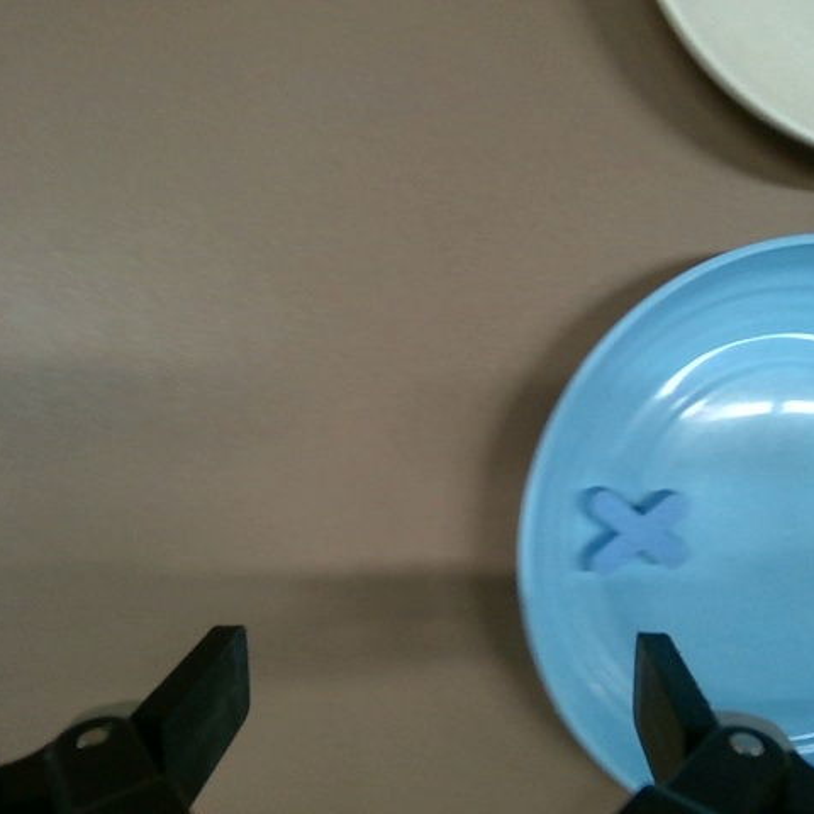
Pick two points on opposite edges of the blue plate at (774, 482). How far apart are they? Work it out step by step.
True size ≈ 16.6 cm
Edges: (769, 241), (769, 718)
Size in pixels = 718 − 241 = 477 px
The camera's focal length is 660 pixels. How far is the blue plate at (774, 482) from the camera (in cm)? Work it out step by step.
Depth = focal length × true size ÷ size in pixels = 660 × 16.6 ÷ 477 = 23.0 cm
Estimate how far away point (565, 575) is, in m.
0.219
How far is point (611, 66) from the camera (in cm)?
22.0
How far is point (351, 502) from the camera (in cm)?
22.1
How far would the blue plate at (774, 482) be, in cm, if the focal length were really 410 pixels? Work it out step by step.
Depth = focal length × true size ÷ size in pixels = 410 × 16.6 ÷ 477 = 14.3 cm
